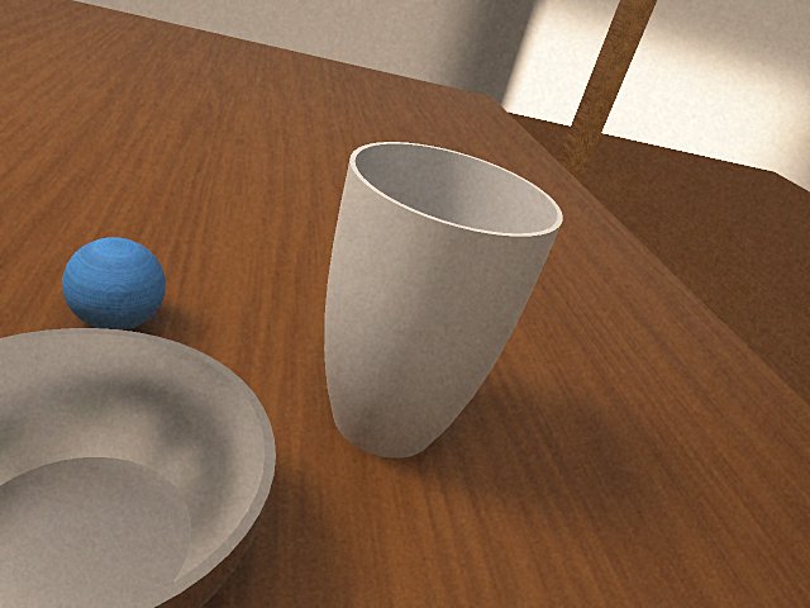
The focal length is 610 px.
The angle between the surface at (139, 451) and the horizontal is 42 degrees.
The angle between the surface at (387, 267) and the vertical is 1 degree.
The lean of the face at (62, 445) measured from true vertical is 48 degrees.
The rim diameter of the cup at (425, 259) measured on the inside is 3 in.
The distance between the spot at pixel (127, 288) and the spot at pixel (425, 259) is 6 in.
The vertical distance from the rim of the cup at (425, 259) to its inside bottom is 4 in.
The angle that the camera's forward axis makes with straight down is 60 degrees.
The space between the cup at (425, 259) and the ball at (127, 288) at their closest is 3 in.
